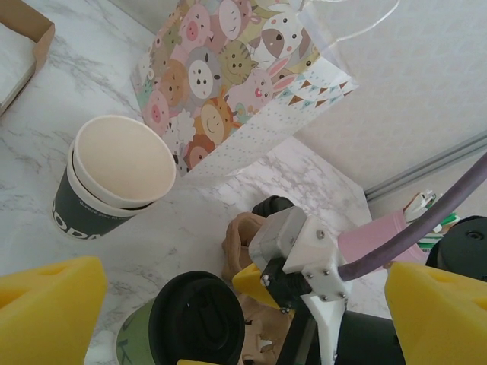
For this image, determine the depth of the olive-green coffee cup at pixel (131, 344). Answer in a sentence.
=> The depth is 25 cm.
Should the TCP slide left or right to align with the olive-green coffee cup at pixel (131, 344)? Tell me briefly.
=> Looks like left.
Based on the hand-eye camera, up or down to aim at the olive-green coffee cup at pixel (131, 344)? Answer in a sentence.
=> Camera frame says down.
